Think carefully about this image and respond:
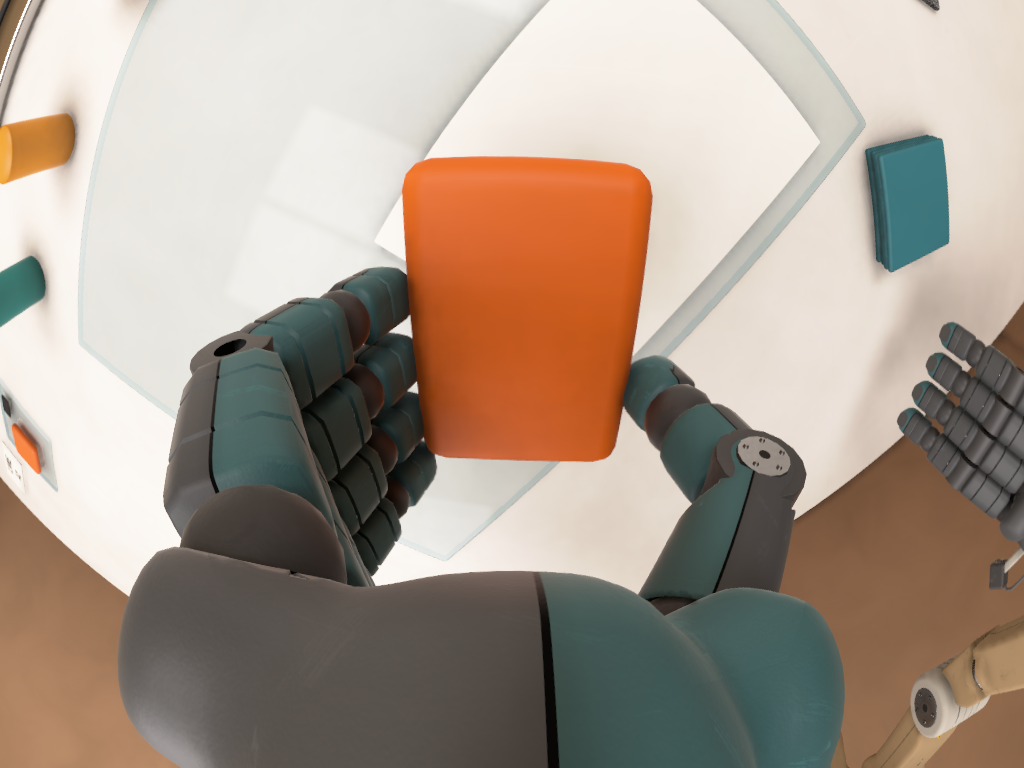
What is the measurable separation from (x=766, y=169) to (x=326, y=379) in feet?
0.910

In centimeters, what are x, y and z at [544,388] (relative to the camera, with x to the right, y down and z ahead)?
(1.3, 0.2, 16.0)

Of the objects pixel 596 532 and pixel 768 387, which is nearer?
pixel 768 387

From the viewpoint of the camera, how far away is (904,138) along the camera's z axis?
179mm

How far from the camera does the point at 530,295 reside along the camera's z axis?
5.55 inches

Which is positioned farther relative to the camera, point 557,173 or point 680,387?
point 680,387

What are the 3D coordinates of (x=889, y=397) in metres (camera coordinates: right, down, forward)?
(0.426, 0.015, 0.321)

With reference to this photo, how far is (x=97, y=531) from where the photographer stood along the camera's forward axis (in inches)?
19.48

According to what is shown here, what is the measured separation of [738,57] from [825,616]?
206.5 centimetres

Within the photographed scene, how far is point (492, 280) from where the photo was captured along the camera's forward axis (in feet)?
0.455

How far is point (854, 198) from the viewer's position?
216mm

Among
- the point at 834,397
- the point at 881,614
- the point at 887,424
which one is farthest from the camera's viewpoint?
the point at 881,614

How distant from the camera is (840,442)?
0.353 meters

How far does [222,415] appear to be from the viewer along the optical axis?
0.060 meters

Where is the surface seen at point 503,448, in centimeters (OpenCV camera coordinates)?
(-0.4, 2.8, 17.6)

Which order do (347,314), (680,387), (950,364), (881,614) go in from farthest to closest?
(881,614)
(950,364)
(680,387)
(347,314)

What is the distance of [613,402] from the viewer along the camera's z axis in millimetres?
163

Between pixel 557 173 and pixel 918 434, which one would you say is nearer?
pixel 557 173

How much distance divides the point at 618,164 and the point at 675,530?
0.118m

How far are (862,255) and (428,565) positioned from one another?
0.546 metres

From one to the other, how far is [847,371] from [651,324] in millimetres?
233

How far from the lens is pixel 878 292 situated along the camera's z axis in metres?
0.257

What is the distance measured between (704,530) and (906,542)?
2115 millimetres
